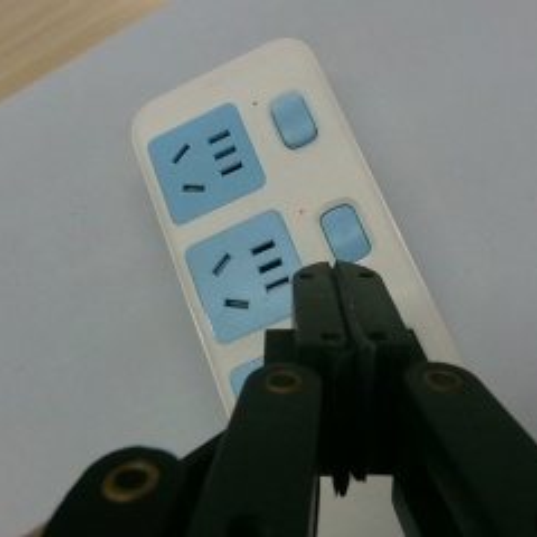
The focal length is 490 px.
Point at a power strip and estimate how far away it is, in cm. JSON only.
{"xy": [267, 200], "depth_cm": 15.8}
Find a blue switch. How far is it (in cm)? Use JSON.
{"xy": [291, 115], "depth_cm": 16.2}
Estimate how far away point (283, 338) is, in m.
0.09
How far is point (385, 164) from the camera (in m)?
0.18
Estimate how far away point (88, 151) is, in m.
0.21
